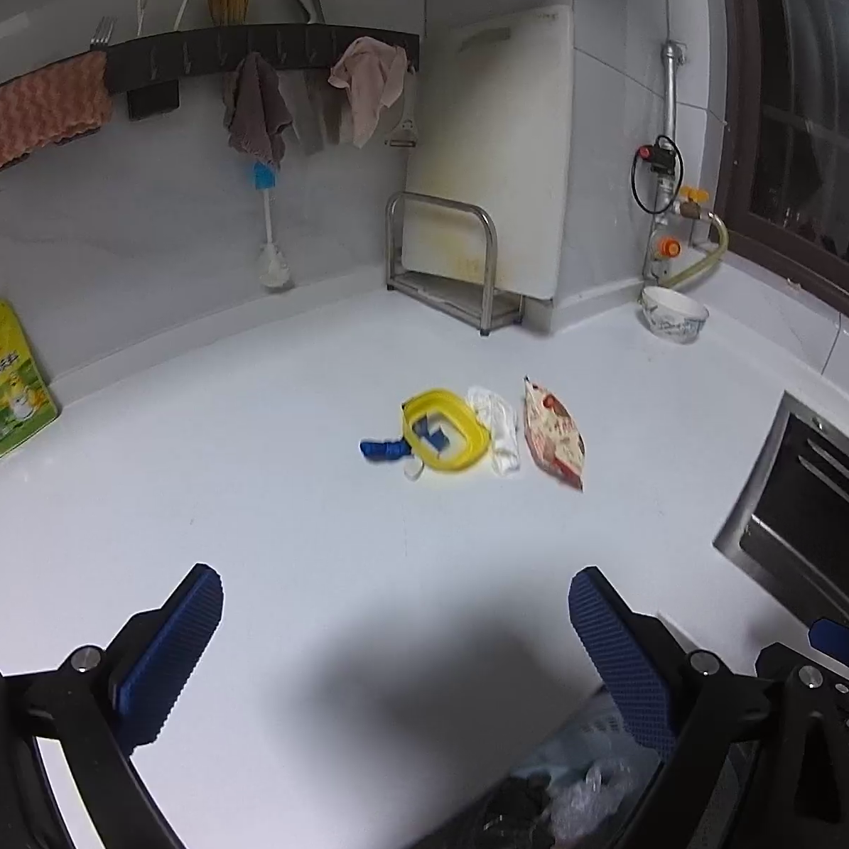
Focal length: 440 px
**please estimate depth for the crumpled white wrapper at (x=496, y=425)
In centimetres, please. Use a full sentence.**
The distance between the lens and the crumpled white wrapper at (x=496, y=425) is 37.2 centimetres.

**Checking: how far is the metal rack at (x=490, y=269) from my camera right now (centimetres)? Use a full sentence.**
From where the picture was taken, the metal rack at (x=490, y=269) is about 49.3 centimetres away.

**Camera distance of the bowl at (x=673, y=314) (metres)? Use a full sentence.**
The range from the camera to the bowl at (x=673, y=314) is 0.524 metres.

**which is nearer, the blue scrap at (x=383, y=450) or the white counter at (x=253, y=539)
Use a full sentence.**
Of the two, the blue scrap at (x=383, y=450) and the white counter at (x=253, y=539), the one nearest the camera is the white counter.

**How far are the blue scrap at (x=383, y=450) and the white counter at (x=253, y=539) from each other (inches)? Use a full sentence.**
Measured point to point, the blue scrap at (x=383, y=450) and the white counter at (x=253, y=539) are 5.0 inches apart.

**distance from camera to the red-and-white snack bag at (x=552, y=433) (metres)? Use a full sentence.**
In camera coordinates, the red-and-white snack bag at (x=552, y=433) has a depth of 0.364 metres.

